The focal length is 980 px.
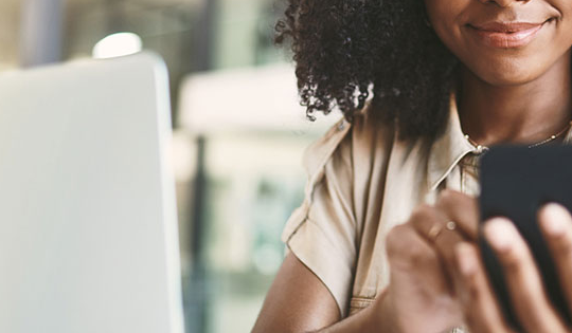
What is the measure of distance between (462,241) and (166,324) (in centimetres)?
23

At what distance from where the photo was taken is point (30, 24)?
338cm

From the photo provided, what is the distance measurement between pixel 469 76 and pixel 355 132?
183 mm

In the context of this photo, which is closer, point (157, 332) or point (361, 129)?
point (157, 332)

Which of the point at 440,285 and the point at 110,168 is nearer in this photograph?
the point at 110,168

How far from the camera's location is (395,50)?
4.61 ft

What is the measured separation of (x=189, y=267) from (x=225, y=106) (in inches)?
32.0

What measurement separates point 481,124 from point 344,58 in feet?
0.72

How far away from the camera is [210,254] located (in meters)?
4.85

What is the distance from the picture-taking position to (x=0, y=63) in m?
3.78

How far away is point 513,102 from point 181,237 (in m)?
3.49

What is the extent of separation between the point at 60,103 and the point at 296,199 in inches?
151

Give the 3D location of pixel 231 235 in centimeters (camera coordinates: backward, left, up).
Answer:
(-481, 26, -33)

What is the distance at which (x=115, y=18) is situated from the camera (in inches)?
182

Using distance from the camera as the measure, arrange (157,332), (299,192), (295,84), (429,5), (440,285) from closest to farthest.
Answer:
(157,332) < (440,285) < (429,5) < (295,84) < (299,192)

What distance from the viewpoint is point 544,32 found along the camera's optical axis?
3.90 ft

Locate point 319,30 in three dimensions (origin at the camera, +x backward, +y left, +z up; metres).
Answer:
(-1.42, -0.05, 0.20)

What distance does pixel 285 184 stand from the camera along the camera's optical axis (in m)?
4.63

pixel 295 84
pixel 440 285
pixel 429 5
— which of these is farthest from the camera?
pixel 295 84

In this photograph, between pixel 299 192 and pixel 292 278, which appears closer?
pixel 292 278

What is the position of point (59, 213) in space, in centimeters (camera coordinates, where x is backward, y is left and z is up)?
(-66, 15, -3)

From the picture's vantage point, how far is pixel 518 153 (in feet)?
2.12

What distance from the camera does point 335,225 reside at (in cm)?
133
